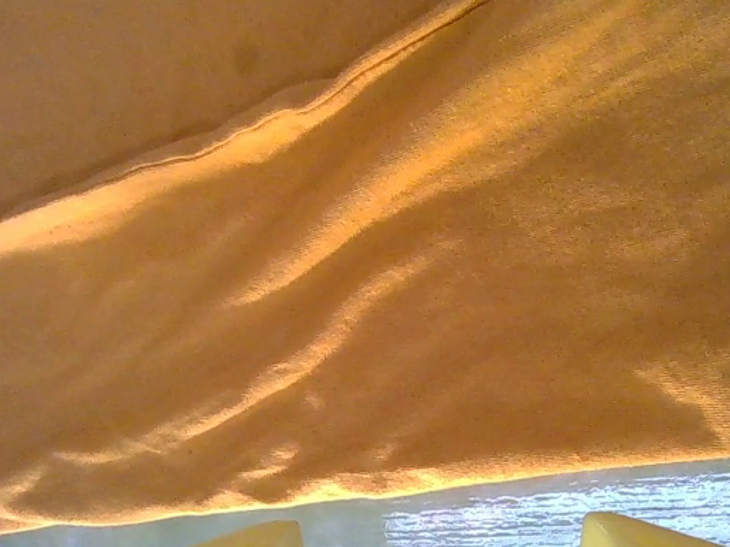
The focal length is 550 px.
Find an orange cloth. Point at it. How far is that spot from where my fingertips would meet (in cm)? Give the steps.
Where the fingertips would meet: pixel (442, 543), depth ≈ 9.3 cm
Orange cloth: pixel (567, 227), depth ≈ 14.0 cm
Forward = object depth - fingertip depth = 14.0 - 9.3 = 4.7 cm
Right of the fingertips ≈ 3.3 cm
Down from the fingertips ≈ -6.2 cm
Total distance = sqrt(forward^2 + right^2 + down^2) = sqrt(4.7^2 + 3.3^2 + (-6.2)^2) = 8.5 cm
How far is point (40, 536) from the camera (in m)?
0.241
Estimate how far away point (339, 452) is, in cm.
17.1
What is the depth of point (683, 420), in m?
0.141
